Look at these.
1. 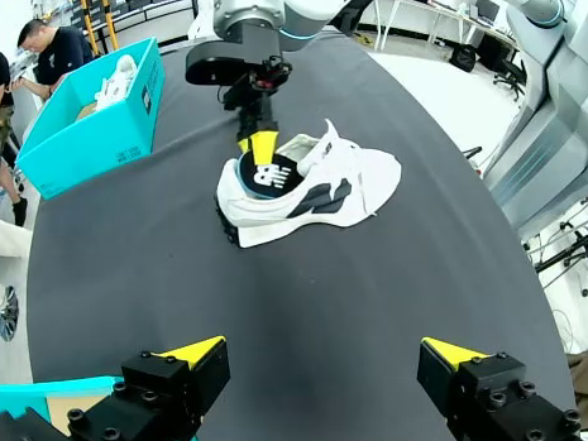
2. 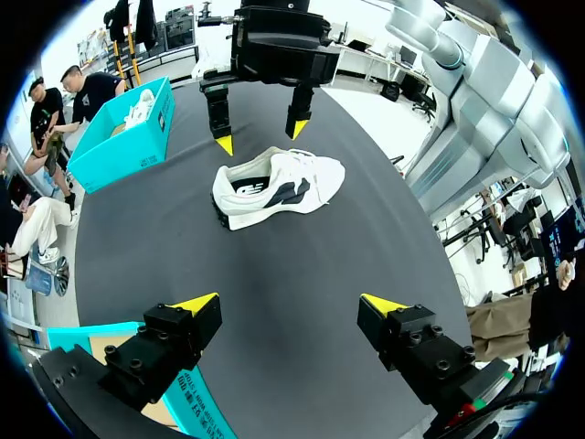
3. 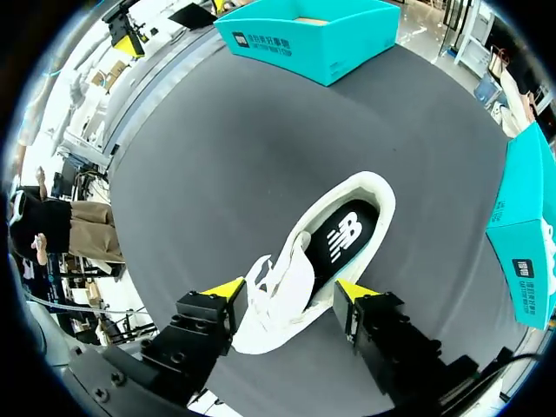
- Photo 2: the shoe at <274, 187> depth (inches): 12.6
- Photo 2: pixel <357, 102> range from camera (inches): 91.3
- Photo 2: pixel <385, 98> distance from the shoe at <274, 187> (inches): 149.3
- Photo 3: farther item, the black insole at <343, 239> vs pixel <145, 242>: pixel <145, 242>
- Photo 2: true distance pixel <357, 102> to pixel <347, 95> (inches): 8.9
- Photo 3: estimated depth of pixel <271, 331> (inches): 6.8
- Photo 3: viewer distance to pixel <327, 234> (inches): 8.4
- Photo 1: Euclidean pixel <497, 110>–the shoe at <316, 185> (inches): 126.3
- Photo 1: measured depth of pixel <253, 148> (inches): 11.7
